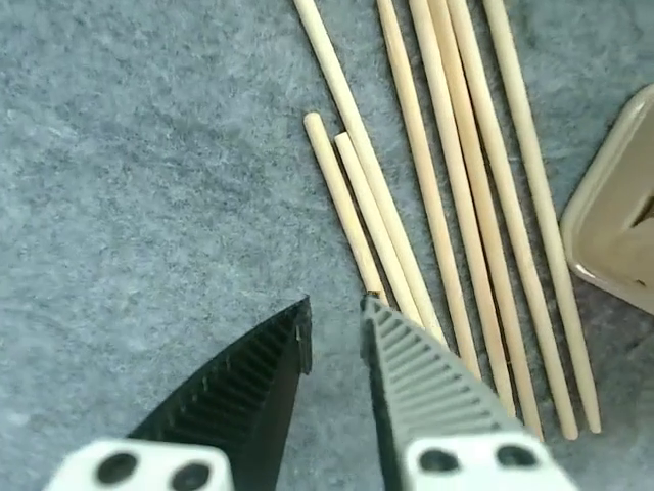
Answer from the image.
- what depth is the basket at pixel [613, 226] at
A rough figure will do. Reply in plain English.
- The depth is 0.14 metres.
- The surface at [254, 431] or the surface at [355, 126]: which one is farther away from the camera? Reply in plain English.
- The surface at [355, 126], it's more distant.
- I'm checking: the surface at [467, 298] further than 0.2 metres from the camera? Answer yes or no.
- No.
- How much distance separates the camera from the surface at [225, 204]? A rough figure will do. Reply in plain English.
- The surface at [225, 204] sits about 0.15 metres away.
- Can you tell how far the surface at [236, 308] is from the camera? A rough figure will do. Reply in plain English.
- 0.16 metres, roughly.
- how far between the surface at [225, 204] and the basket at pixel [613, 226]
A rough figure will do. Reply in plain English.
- The distance is about 0.12 metres.
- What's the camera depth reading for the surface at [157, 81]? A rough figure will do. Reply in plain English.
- It's 0.14 metres away.
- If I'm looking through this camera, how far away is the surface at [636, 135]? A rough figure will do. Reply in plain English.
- Close to 0.15 metres.
